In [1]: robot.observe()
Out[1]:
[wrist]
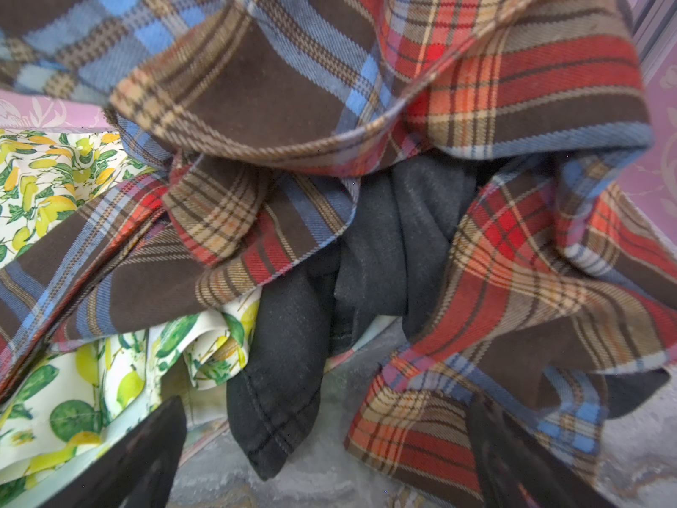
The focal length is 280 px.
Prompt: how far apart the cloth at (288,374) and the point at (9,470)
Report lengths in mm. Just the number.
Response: 121

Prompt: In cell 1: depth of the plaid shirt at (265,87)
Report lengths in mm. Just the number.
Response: 82

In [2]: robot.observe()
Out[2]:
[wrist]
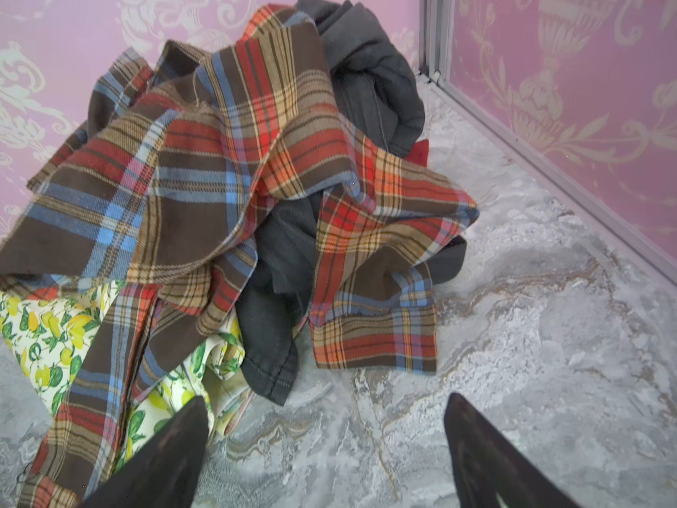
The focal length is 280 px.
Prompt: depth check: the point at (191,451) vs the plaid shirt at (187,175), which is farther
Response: plaid shirt at (187,175)

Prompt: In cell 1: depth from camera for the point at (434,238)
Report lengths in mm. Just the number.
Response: 120

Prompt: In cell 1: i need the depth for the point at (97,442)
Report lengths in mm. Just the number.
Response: 130

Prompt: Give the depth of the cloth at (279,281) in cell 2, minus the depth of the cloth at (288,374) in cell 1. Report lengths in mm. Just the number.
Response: 86

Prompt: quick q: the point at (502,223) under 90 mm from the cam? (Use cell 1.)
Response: no

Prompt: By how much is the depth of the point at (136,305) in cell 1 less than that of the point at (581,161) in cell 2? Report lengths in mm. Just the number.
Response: 212

